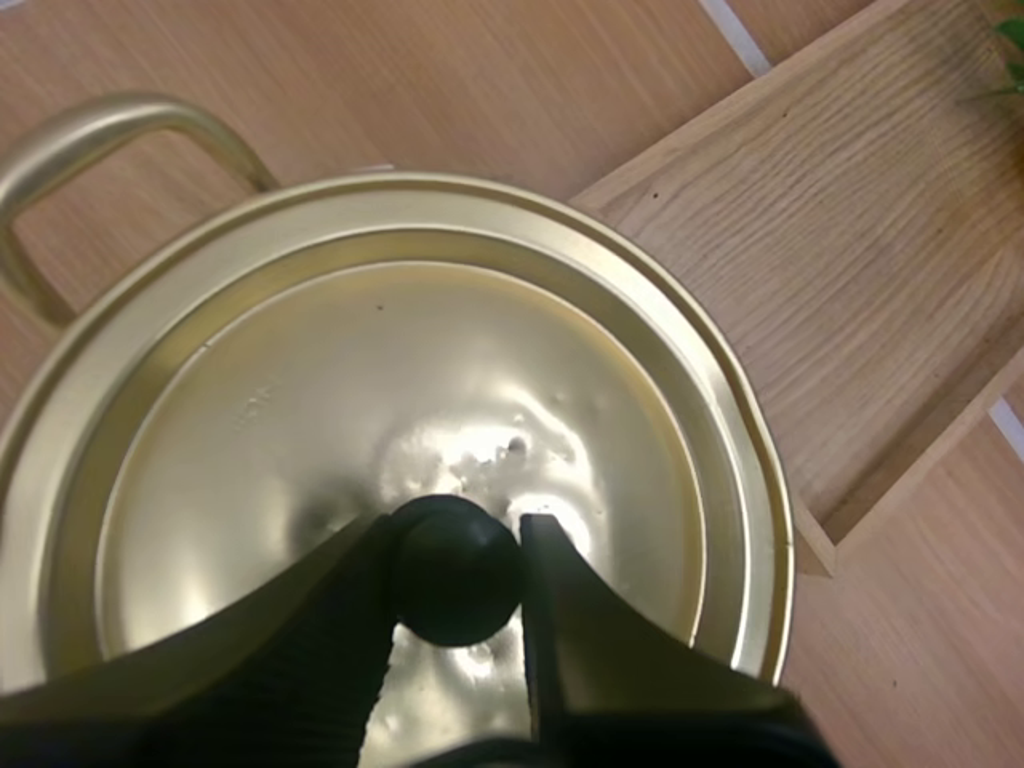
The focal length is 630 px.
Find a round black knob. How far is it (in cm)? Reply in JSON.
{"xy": [456, 576], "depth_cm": 11.4}
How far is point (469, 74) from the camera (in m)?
0.229
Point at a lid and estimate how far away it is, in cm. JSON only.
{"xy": [357, 344], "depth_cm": 13.7}
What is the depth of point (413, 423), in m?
0.137
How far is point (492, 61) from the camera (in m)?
0.233
